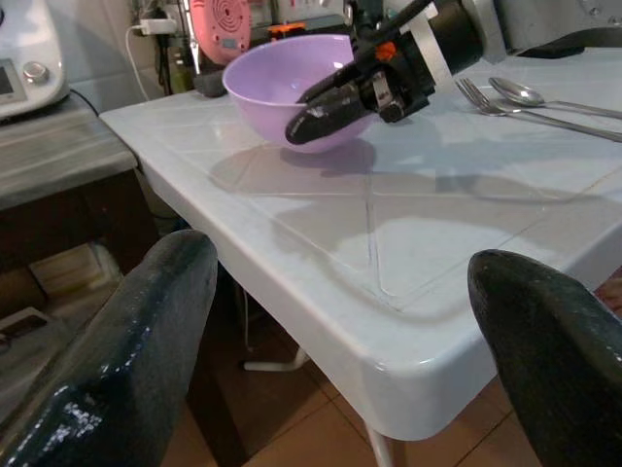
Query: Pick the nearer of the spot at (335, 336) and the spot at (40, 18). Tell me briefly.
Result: Pretty sure it's the spot at (335, 336).
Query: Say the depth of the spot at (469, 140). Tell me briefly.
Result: The depth is 35.5 centimetres.
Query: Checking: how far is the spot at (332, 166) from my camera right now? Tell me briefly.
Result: 34.3 centimetres, roughly.
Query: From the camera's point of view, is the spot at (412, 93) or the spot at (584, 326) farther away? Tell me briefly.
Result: The spot at (412, 93), I'd say.
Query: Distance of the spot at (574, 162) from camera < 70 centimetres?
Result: yes
